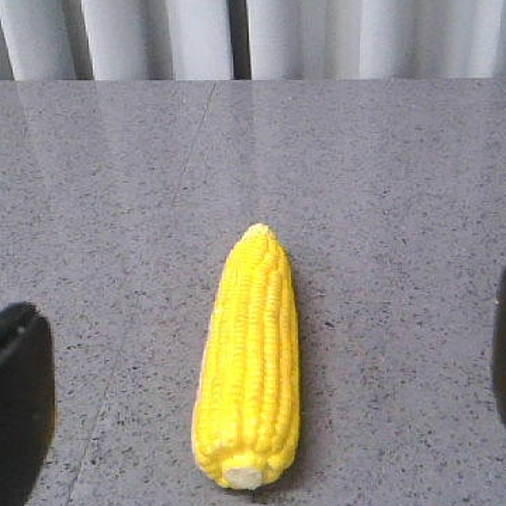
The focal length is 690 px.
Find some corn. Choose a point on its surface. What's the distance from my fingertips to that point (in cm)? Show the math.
Where the fingertips would meet: at (281, 348), depth ≈ 11.7 cm
Corn: at (245, 433), depth ≈ 31.1 cm
Forward = object depth - fingertip depth = 31.1 - 11.7 = 19.4 cm
Right of the fingertips ≈ -1.1 cm
Down from the fingertips ≈ 9.1 cm
Distance = √(forward² + right² + down²) = √(19.4² + (-1.1)² + 9.1²) = 21.5 cm
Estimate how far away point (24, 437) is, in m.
0.104
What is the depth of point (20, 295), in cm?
45.5
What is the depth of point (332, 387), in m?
0.381
